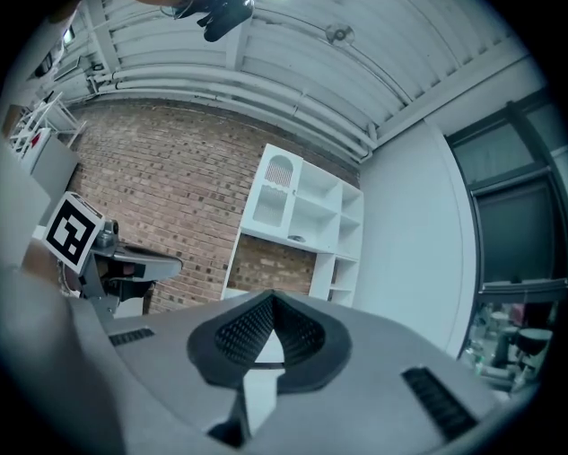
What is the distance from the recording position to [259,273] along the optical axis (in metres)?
1.047

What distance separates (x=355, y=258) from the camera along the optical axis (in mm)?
1041

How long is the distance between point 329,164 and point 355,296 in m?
1.480

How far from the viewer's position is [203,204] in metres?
0.958

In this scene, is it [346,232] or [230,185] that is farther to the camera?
[346,232]

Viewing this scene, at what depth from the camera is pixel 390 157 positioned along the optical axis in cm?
120.8

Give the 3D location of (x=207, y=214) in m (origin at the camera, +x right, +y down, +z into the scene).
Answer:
(-0.592, -0.105, 0.962)

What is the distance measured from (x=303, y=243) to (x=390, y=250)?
32.77 inches

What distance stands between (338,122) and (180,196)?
1.580 metres

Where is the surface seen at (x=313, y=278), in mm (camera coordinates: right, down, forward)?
(252, 433, 1097)

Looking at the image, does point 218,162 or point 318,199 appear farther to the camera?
point 318,199

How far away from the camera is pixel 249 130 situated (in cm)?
118.4

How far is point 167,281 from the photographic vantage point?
784 millimetres

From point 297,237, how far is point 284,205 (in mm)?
257

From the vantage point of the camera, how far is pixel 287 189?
2.885 feet

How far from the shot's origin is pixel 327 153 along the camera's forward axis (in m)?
1.517

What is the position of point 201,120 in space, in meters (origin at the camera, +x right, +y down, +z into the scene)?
(-0.821, -1.079, 1.011)

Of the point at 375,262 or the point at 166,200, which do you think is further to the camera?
the point at 375,262

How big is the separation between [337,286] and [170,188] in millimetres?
1583

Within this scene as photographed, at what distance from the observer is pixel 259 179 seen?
82.2cm

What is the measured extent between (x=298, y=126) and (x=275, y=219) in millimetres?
1098
